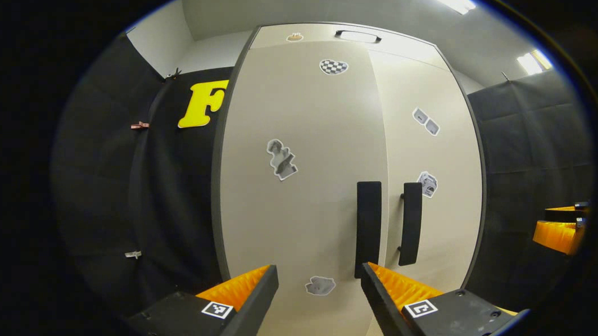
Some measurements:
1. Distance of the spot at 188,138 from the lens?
The spot at 188,138 sits about 75.1 centimeters away.
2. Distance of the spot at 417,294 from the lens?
The spot at 417,294 sits about 6.5 centimeters away.
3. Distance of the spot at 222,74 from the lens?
The spot at 222,74 sits about 85.9 centimeters away.
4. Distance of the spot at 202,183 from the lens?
The spot at 202,183 sits about 71.7 centimeters away.
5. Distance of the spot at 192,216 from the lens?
The spot at 192,216 sits about 67.9 centimeters away.
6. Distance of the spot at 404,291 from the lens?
The spot at 404,291 sits about 7.4 centimeters away.
